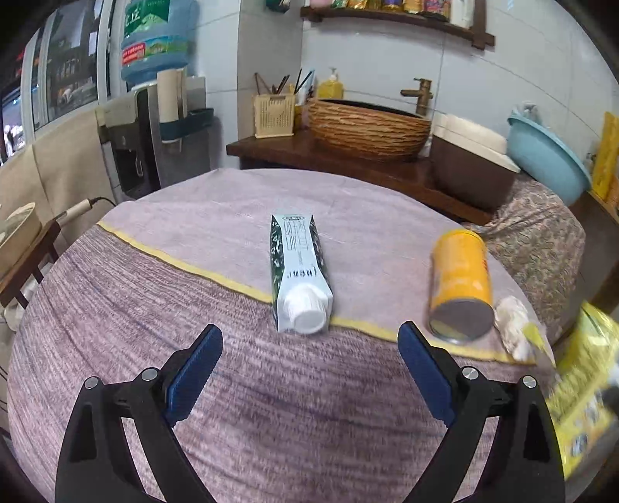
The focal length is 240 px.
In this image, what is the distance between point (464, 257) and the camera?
20.4cm

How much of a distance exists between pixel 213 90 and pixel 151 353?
0.832 m

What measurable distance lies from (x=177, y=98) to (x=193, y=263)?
22.36 inches

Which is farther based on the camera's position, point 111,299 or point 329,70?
point 329,70

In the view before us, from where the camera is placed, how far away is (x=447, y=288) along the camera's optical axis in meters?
0.189

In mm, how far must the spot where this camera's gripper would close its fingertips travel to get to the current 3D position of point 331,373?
80

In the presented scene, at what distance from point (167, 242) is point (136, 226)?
87mm

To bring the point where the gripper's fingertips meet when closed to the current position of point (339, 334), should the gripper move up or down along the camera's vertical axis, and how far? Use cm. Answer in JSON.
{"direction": "down", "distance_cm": 3.4}

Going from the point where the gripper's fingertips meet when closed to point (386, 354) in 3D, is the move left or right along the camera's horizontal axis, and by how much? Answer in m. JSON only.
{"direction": "right", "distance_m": 0.068}

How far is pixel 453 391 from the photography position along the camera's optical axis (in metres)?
0.061

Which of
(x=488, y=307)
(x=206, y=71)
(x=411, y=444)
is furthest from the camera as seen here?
(x=206, y=71)

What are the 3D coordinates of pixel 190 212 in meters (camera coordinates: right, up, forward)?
(-0.185, 0.072, 0.328)

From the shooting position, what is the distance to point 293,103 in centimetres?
67.3

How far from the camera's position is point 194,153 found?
0.708 m

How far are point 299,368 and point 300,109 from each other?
2.834 ft

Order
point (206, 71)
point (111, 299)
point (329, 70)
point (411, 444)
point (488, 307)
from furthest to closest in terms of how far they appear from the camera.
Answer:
point (329, 70) → point (206, 71) → point (111, 299) → point (488, 307) → point (411, 444)

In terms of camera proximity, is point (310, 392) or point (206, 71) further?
point (206, 71)

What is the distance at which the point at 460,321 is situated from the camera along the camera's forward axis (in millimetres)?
181

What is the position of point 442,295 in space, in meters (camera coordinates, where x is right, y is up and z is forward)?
(0.117, -0.032, 0.189)

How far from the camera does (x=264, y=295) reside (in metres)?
0.236

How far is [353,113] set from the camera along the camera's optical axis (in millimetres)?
490

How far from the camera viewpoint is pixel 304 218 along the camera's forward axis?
9.92 inches

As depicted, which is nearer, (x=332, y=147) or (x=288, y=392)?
(x=288, y=392)

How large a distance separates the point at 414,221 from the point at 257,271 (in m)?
0.254

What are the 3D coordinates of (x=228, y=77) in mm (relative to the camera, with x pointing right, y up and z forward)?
(-269, 595, 574)

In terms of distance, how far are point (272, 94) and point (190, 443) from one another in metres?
0.858

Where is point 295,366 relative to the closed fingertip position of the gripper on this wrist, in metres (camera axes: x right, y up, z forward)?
(-0.013, -0.054, 0.052)
